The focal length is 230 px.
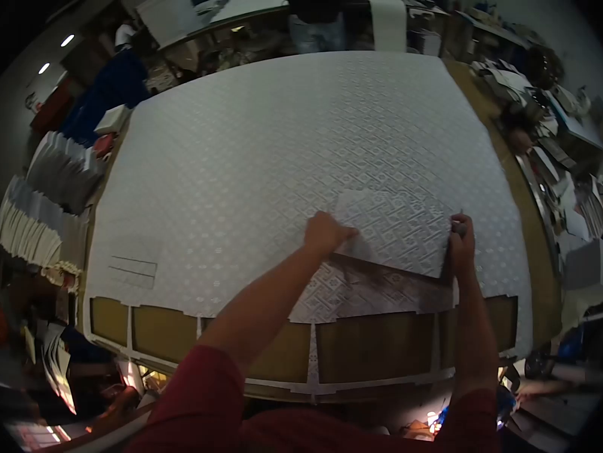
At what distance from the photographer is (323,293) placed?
48.4cm

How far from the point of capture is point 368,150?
0.585m

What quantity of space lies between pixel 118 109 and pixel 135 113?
6.64 inches

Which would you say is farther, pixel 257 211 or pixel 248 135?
pixel 248 135

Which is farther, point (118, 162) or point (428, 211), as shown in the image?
point (118, 162)

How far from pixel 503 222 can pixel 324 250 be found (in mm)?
519

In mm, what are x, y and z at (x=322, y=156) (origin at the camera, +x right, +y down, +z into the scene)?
(55, -186, 596)

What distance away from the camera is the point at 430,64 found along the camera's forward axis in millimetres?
699

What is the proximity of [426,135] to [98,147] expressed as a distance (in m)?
1.498

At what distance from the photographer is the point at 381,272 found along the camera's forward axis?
1.567 ft

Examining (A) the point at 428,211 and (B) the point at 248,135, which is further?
(B) the point at 248,135

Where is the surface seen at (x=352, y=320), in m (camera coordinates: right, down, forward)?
(0.108, 0.199, 0.456)

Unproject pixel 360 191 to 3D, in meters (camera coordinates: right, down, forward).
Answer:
(0.141, -0.082, 0.535)

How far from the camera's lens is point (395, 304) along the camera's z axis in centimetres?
44.9

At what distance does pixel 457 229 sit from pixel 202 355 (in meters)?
0.510

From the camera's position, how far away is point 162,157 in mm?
719

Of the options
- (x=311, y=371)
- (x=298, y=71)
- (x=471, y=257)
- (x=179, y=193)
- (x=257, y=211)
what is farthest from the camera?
(x=298, y=71)

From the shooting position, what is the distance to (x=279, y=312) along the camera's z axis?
31.9cm

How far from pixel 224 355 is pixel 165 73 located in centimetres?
474.2

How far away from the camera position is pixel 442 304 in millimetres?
429

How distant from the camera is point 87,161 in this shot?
2.278 feet

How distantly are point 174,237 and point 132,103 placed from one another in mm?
2560

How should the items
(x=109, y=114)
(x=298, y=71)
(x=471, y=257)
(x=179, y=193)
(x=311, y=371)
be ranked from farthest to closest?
(x=109, y=114) → (x=298, y=71) → (x=179, y=193) → (x=311, y=371) → (x=471, y=257)
